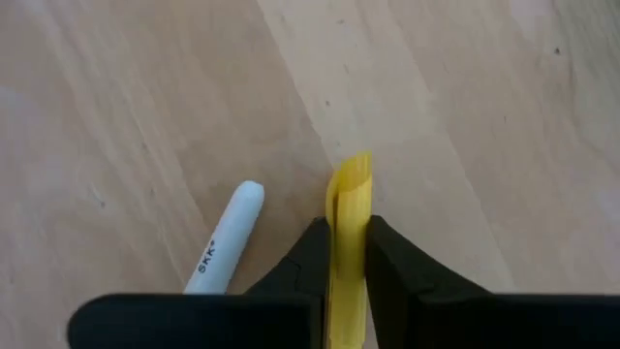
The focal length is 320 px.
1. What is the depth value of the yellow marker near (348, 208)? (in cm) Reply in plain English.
The depth of the yellow marker near (348, 208) is 9.1 cm.
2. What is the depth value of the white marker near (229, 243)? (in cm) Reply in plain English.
The depth of the white marker near (229, 243) is 8.3 cm.
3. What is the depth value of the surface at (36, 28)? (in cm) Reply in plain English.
The depth of the surface at (36, 28) is 8.2 cm.
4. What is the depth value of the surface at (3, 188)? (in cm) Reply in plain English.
The depth of the surface at (3, 188) is 8.1 cm.
